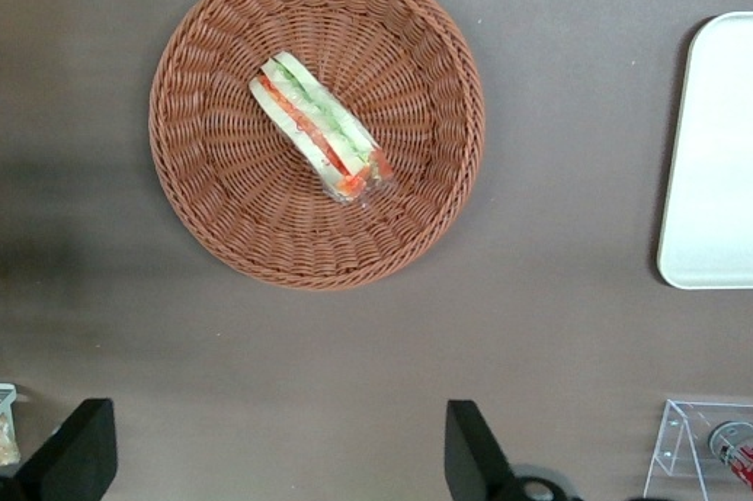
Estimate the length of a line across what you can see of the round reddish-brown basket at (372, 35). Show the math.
True size ≈ 29.1 cm
Opposite edges: (150, 120), (483, 120)
Apparent size = 483 - 150 = 333 px
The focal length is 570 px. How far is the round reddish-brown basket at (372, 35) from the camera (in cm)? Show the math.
Distance from the camera = focal length × true size / apparent size = 570 × 29.1 / 333 = 49.8 cm
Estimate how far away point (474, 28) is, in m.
0.515
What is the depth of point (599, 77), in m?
0.524
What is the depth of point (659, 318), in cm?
59.0
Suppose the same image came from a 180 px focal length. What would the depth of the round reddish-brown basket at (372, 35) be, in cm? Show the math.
Distance from the camera = focal length × true size / apparent size = 180 × 29.1 / 333 = 15.7 cm
